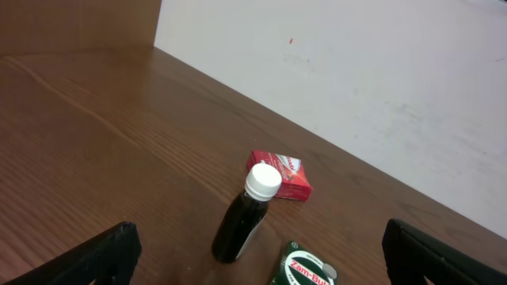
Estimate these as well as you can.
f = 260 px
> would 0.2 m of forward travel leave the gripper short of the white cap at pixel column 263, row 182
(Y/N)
N
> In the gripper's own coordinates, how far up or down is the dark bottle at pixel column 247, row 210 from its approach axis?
Down by 0.082 m
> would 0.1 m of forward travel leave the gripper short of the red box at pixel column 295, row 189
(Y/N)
Y
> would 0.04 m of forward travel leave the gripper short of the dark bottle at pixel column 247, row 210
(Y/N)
Y
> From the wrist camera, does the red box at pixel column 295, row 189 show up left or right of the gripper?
Right
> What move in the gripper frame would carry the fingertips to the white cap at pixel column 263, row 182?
Right by 0.007 m; down by 0.053 m; forward by 0.110 m
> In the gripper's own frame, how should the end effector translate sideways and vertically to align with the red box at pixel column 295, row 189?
Right by 0.058 m; down by 0.154 m
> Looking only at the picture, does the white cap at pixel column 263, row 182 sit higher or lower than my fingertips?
Higher
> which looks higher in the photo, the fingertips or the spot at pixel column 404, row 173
The spot at pixel column 404, row 173
